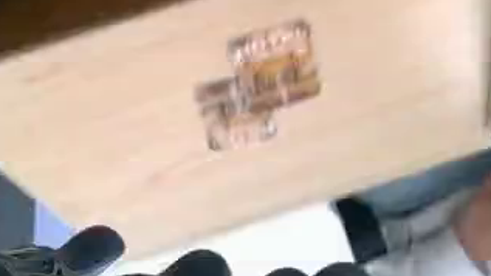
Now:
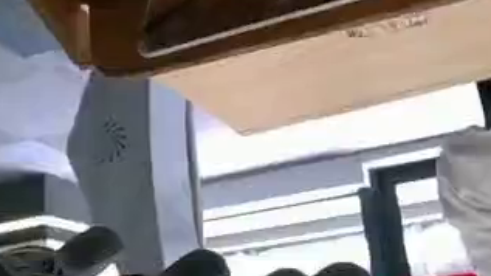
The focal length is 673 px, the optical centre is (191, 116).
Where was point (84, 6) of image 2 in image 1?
out of view
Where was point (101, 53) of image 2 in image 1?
out of view
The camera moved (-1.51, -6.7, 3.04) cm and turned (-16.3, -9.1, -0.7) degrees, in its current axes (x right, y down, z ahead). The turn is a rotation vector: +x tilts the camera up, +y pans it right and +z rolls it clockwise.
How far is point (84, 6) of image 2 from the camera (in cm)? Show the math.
Same point in image 1: out of view, so can't triangulate
Estimated depth ≈ 18.1 cm
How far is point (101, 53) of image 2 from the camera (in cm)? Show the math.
Same point in image 1: out of view, so can't triangulate
Estimated depth ≈ 17.4 cm
